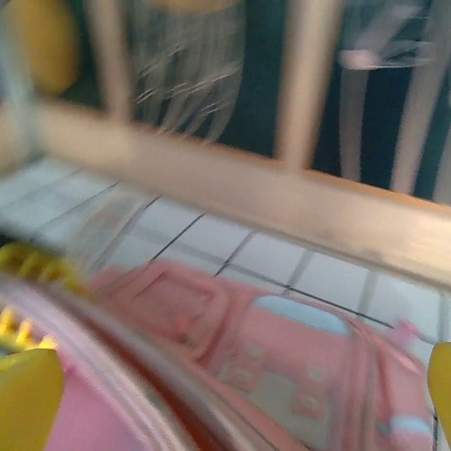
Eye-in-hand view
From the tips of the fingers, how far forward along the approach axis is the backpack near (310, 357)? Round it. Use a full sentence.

In the gripper's forward direction, the gap from the tips to the backpack near (310, 357) measures 8 inches.

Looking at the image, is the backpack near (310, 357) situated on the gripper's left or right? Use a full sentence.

For alignment with the backpack near (310, 357), the direction of travel is right.

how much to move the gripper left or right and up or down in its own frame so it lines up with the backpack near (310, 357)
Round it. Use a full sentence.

To center the backpack near (310, 357) on the tool axis, the gripper moves 3 inches to the right and 8 inches down.

